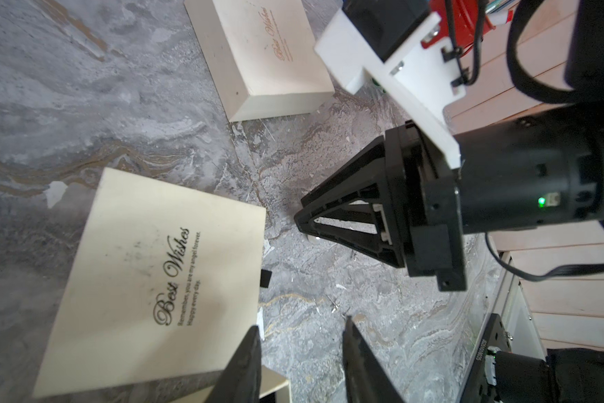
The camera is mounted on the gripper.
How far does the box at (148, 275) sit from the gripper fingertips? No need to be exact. 7 cm.
